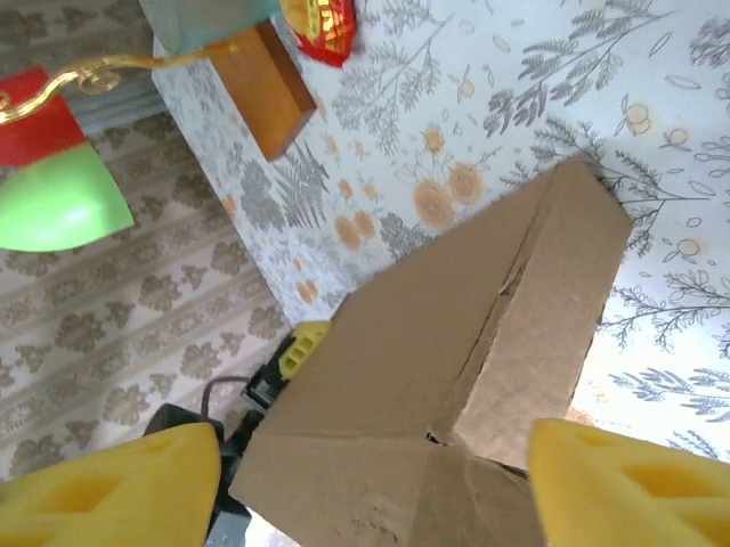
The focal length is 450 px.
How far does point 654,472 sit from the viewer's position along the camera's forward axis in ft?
0.233

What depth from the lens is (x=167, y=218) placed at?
0.797m

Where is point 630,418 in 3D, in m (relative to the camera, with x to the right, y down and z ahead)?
(0.175, 0.097, 0.294)

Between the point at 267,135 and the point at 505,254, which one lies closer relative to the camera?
the point at 505,254

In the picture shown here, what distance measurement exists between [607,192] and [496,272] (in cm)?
8.8

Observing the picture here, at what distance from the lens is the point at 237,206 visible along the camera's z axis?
2.332 feet

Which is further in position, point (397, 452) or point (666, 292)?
point (666, 292)

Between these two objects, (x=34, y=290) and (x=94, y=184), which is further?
(x=34, y=290)

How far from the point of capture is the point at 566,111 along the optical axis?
0.752 feet

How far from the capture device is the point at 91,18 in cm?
57.5

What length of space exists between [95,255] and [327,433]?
686 millimetres

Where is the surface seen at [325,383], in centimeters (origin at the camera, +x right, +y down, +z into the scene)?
(-2.8, 7.2, 29.1)

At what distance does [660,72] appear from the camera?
0.189 meters

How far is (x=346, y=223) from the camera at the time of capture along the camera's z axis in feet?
1.526

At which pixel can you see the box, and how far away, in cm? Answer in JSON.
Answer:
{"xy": [456, 331], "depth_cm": 18.2}

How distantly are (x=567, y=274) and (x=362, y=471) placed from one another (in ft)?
0.383

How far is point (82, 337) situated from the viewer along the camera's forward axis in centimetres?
71.5

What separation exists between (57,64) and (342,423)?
2.290 ft
